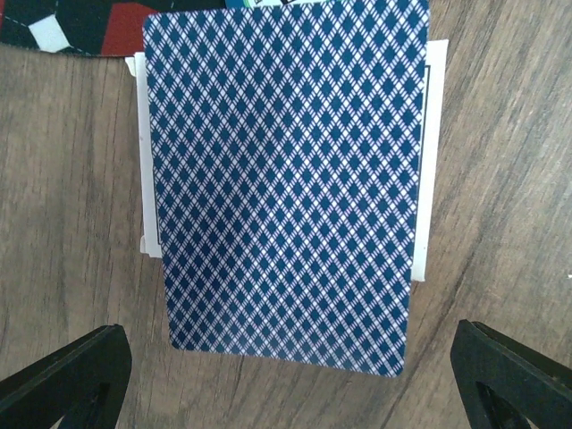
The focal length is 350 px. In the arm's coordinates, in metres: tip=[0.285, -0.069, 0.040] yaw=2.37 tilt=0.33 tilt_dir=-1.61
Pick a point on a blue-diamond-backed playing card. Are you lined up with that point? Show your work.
Blue-diamond-backed playing card: pixel (284, 107)
Where the gripper would land: (291, 345)
Gap right in the image ≈ 0.000 m
Gap up in the image ≈ 0.062 m
Image right, in the arm's axes = (cos(yaw), sin(yaw)) = (cos(2.37), sin(2.37)) = (-0.717, 0.697)
Image up, in the arm's axes = (-sin(yaw), cos(yaw)) = (-0.697, -0.717)
Move = gap right * image right + gap up * image up = 0.000 * (-0.717, 0.697) + 0.062 * (-0.697, -0.717) = (-0.043, -0.044) m
Target = tip + move = (0.285, -0.069) + (-0.043, -0.044) = (0.242, -0.113) m
Length of the move = sqrt((-0.043)^2 + (-0.044)^2) = 0.062 m
Lined up (within 0.02 m)? 0.062 >= 0.02, so no
